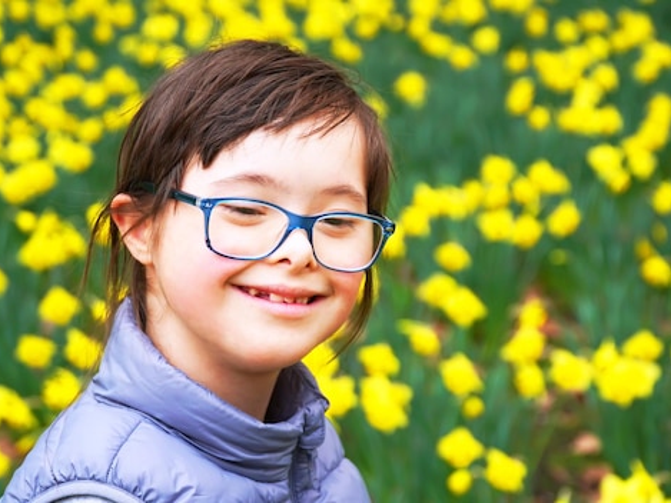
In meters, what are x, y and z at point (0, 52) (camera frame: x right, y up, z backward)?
(-1.52, 0.91, -5.20)

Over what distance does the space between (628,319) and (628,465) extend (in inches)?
21.7

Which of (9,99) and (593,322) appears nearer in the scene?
(593,322)

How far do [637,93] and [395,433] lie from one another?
9.45ft

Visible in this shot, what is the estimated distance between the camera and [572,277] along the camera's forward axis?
3.59 m

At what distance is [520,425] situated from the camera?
2.75 meters

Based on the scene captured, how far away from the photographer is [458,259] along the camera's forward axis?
3314mm

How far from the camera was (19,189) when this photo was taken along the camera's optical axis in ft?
12.1

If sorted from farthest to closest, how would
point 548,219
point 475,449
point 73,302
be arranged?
1. point 548,219
2. point 73,302
3. point 475,449

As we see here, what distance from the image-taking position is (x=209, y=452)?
1.42 metres

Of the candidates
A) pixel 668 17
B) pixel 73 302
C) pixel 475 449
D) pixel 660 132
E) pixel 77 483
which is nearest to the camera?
pixel 77 483

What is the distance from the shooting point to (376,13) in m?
5.92

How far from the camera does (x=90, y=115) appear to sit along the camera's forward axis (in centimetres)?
458

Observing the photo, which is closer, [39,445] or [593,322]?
[39,445]

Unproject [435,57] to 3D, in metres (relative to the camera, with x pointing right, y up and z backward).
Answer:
(0.51, 0.98, -5.72)

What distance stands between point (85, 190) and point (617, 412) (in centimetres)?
198

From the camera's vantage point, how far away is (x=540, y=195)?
12.7ft

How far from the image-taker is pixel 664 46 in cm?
517

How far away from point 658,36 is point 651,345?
3.51 m

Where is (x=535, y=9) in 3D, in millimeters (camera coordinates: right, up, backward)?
(1083, 1311, -6082)

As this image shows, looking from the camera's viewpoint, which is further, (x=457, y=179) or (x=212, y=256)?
(x=457, y=179)

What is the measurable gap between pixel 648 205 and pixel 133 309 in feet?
8.62

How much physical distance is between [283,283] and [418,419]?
4.10ft
